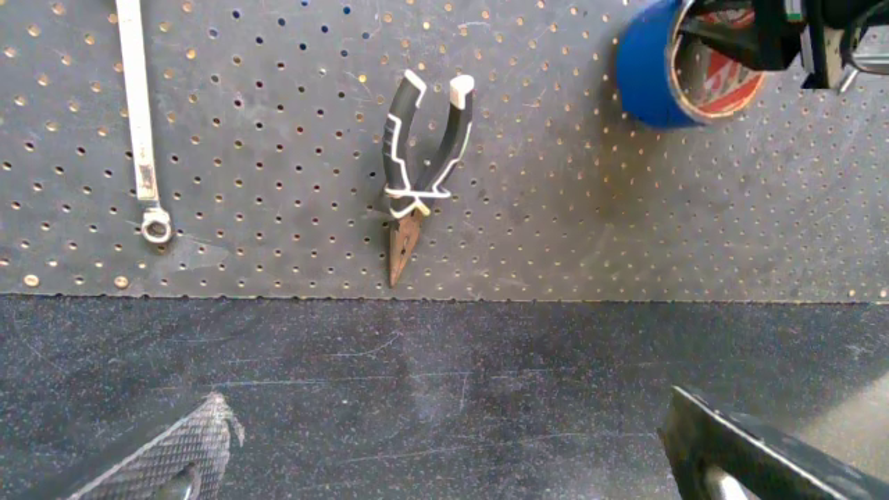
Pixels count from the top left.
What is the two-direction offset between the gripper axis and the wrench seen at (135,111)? left: 7.7 inches, then up: 1.1 inches
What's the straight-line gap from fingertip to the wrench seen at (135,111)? 11.1 inches
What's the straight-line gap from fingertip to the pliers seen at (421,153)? 10.1 inches
